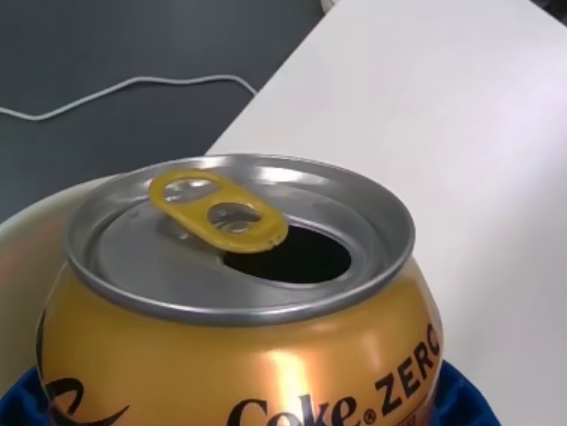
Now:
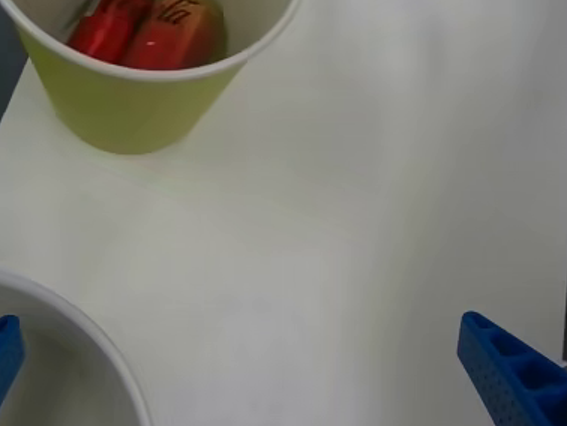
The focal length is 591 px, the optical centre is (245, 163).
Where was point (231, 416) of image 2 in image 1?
out of view
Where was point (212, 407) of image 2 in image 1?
out of view
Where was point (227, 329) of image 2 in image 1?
out of view
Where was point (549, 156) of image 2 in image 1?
out of view
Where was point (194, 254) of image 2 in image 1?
out of view
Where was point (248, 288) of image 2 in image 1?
out of view
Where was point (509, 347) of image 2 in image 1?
out of view
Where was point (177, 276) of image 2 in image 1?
out of view
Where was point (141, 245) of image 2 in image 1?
out of view
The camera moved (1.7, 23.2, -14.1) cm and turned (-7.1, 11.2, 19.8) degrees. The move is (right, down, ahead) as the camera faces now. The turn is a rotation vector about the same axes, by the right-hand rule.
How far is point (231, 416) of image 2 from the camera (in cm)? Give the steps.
Same point in image 1: out of view, so can't triangulate
Estimated depth ~ 51.3 cm
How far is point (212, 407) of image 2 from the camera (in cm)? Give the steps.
Same point in image 1: out of view, so can't triangulate
Estimated depth ~ 51.1 cm
